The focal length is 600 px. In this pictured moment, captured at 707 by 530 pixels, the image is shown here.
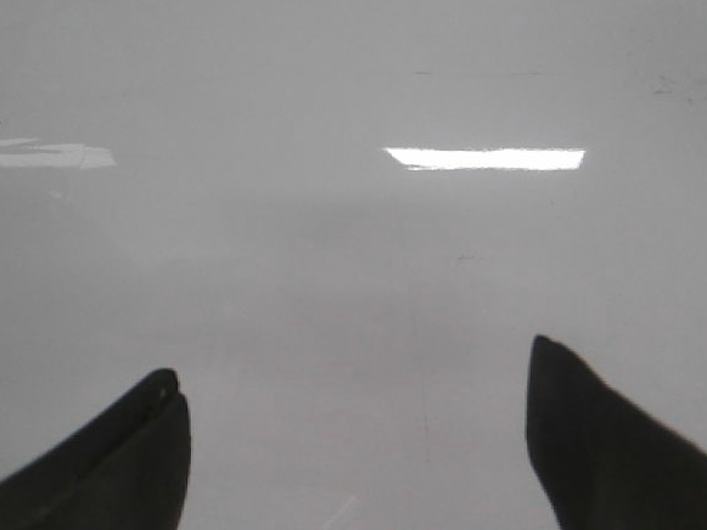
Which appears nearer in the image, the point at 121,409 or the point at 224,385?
the point at 121,409

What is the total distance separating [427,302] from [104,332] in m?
0.19

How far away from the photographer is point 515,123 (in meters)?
0.31

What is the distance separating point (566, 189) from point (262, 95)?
172 millimetres

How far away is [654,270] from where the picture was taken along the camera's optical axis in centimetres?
31.4

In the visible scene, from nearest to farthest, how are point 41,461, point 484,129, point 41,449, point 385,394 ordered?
point 41,461 < point 484,129 < point 385,394 < point 41,449

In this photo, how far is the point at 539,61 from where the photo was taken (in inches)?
12.11

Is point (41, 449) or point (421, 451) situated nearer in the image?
point (421, 451)

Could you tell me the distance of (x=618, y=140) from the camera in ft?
1.01

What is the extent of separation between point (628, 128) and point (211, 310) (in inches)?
9.72

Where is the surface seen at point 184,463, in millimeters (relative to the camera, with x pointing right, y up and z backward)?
(-31, -37, -113)

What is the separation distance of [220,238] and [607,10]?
23.7 cm

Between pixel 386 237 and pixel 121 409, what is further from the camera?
pixel 386 237

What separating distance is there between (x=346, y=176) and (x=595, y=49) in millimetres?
143

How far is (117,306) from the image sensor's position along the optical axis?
0.36 meters

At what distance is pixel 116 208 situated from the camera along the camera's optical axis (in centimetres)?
35.0

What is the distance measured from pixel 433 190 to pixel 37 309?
0.812ft

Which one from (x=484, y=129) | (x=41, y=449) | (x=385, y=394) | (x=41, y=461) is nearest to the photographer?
(x=41, y=461)

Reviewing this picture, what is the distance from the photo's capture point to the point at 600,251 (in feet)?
1.04

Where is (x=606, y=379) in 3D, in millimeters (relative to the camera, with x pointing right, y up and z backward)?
(135, -61, -325)

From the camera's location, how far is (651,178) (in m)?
0.31

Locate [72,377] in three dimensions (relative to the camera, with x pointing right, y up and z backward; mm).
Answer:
(-170, -68, -368)

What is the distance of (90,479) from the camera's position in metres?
0.08
